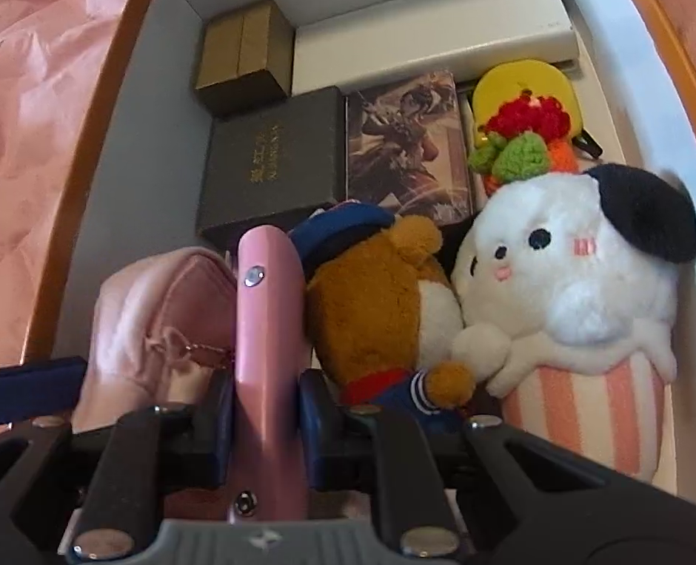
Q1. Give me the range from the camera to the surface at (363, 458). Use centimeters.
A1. 9.5 cm

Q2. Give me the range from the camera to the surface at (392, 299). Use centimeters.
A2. 18.6 cm

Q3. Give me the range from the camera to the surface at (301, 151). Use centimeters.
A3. 27.1 cm

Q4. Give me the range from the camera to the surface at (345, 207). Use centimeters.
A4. 21.5 cm

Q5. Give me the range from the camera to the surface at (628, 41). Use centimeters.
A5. 17.5 cm

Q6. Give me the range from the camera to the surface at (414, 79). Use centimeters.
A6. 27.4 cm

